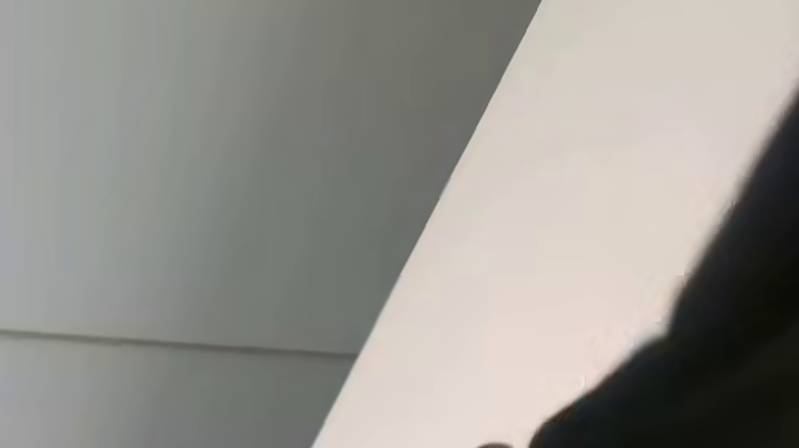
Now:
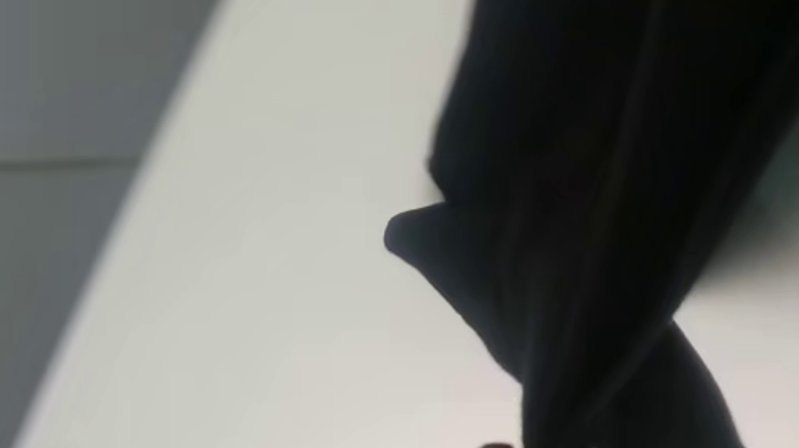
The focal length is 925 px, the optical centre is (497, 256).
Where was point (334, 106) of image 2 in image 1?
[490, 287]
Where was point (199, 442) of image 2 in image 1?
out of view
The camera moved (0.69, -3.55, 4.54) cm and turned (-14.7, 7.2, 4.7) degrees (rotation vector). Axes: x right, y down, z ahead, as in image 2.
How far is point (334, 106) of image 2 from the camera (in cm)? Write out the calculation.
In image 1: (490, 287)
Lens distortion: small
Corrected for the turn = (490, 287) rotated by (14.7, -7.2, -4.7) degrees = (364, 51)
Disparity in y = 51 - 106 = -55 px
Pixels from centre = 51 - 256 = -205 px
Depth = (focal length · move down - pixels from centre · move ahead) / disparity = (925 · (-3.55) - (-205) · 4.54) / (-55) = (-3283.75 - (-930.7)) / (-55) = -2353.05 / (-55) = 42.8 cm
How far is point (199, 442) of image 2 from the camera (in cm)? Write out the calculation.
In image 1: out of view, so can't triangulate
Estimated depth ≈ 48.7 cm
